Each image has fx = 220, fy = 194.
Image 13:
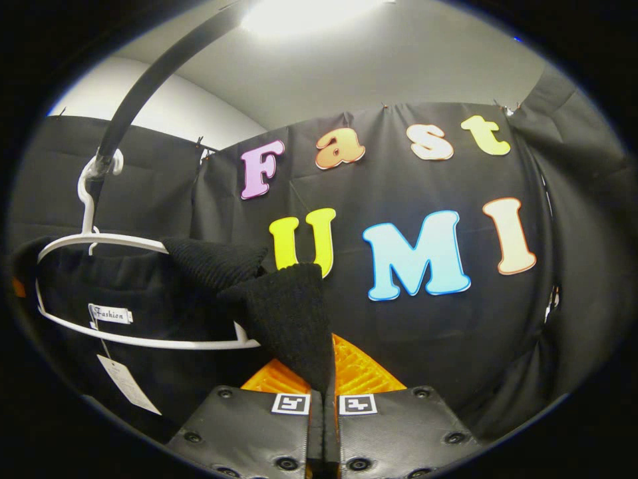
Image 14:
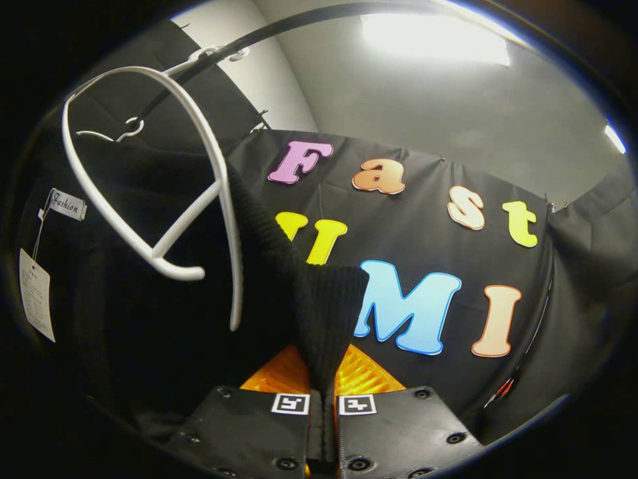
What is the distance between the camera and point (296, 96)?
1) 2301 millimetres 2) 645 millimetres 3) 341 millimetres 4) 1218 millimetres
1)
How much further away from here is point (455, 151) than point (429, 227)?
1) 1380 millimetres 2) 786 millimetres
1)
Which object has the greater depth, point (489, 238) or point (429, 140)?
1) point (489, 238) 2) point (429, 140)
2)
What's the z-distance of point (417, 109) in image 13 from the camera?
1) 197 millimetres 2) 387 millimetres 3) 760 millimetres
3)
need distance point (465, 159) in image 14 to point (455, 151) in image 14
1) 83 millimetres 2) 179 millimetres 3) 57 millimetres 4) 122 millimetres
2)
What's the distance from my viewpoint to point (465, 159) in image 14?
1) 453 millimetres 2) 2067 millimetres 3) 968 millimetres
2)
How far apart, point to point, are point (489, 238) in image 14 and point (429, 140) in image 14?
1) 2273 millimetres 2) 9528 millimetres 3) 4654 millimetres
1)
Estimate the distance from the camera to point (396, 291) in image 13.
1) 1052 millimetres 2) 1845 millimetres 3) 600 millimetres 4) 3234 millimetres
3)
